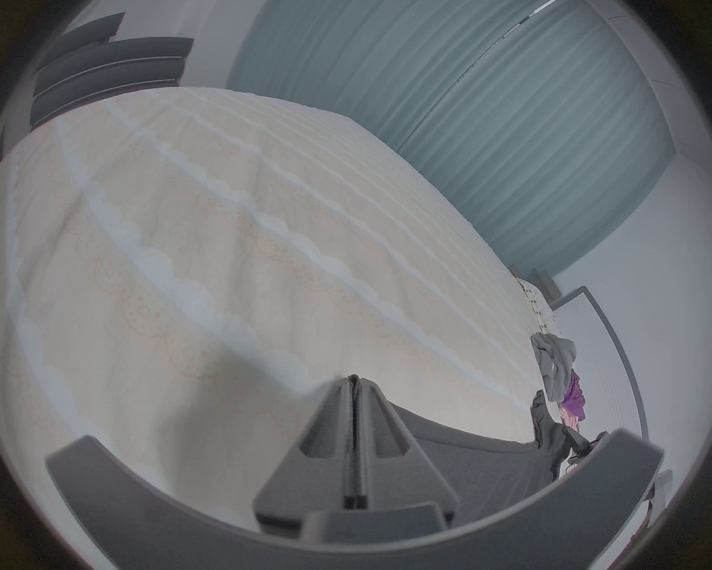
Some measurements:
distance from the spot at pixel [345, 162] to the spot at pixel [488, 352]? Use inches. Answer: 14.6 in.
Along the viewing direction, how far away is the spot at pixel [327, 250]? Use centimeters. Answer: 14.8 cm.
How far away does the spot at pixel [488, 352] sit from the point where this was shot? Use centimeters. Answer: 22.8 cm.
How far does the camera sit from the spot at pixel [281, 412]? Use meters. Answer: 0.074 m.
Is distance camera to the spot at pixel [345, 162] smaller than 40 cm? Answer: Yes.
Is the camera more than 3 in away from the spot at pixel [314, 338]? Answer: Yes.
